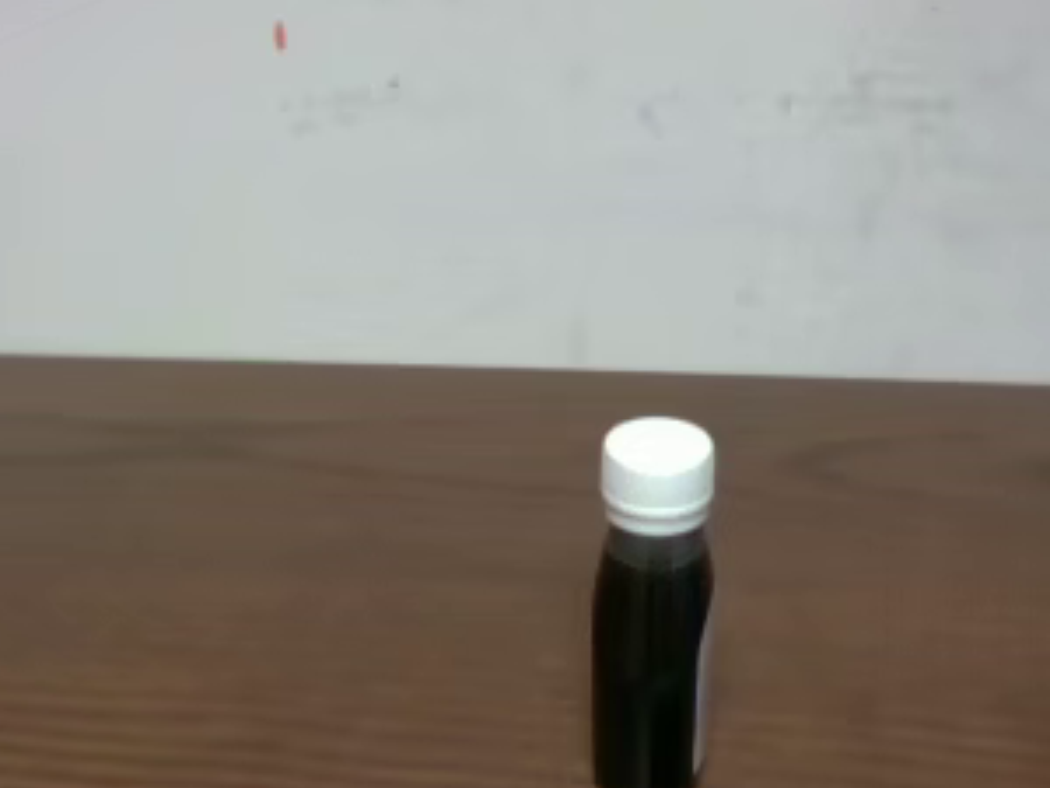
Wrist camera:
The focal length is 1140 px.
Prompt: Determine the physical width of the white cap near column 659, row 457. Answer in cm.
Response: 2.8

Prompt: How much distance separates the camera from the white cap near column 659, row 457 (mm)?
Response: 290

